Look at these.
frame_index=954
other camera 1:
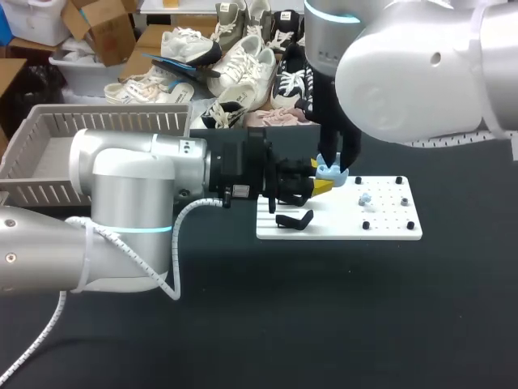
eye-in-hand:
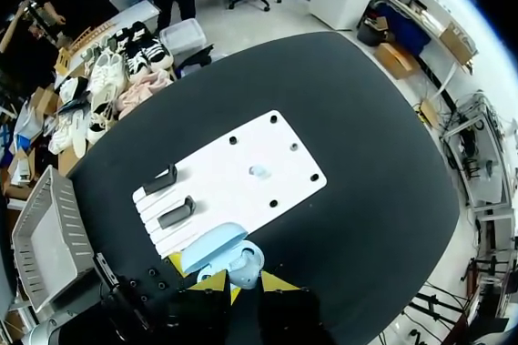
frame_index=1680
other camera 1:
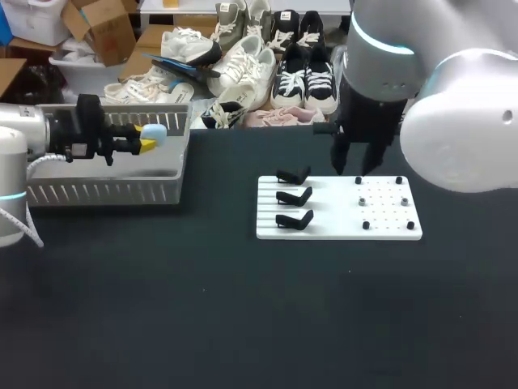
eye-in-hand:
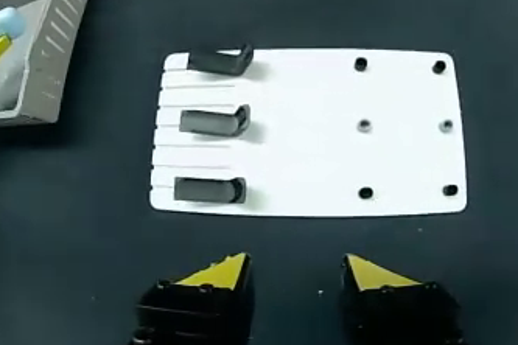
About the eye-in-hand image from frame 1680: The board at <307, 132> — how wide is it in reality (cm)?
16.0

